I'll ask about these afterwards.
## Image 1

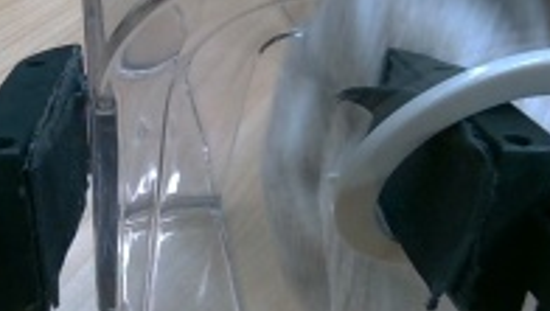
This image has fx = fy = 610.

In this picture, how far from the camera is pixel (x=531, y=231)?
3.5 inches.
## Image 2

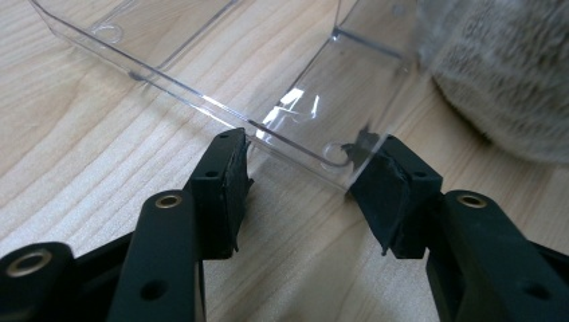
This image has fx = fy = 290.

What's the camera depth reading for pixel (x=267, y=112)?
4.9 inches.
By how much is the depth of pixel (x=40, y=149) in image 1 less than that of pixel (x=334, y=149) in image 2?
1.2 inches.
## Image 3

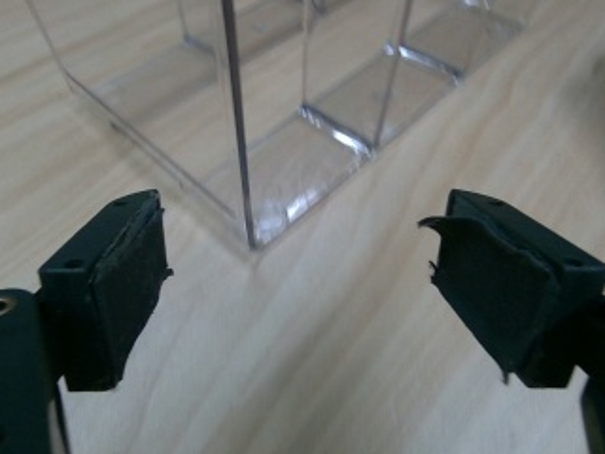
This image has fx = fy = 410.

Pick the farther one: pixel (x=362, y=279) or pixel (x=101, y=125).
Pixel (x=101, y=125).
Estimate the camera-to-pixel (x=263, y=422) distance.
5.2 inches.
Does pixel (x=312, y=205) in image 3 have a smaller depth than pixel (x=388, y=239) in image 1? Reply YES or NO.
NO.
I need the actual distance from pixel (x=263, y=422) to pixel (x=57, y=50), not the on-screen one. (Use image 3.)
9.9 inches.
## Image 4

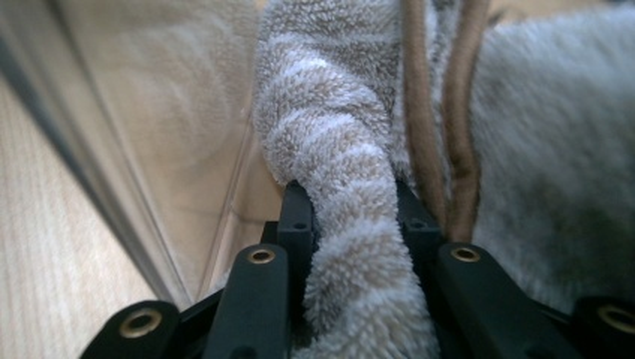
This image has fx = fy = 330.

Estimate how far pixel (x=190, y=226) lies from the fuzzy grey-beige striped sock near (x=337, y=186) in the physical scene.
2.7 inches.
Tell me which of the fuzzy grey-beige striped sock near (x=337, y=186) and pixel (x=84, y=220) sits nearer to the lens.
The fuzzy grey-beige striped sock near (x=337, y=186).
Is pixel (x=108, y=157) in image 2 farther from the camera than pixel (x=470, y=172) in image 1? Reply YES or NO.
YES.
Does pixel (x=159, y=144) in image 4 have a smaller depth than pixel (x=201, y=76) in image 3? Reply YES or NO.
YES.
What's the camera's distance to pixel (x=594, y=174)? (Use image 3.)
7.8 inches.
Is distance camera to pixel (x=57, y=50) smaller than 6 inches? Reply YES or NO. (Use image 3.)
NO.
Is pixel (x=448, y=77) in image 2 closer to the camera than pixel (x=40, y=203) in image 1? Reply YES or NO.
NO.
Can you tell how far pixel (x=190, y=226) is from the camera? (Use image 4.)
4.8 inches.
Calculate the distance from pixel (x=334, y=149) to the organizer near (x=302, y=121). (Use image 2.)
0.7 inches.
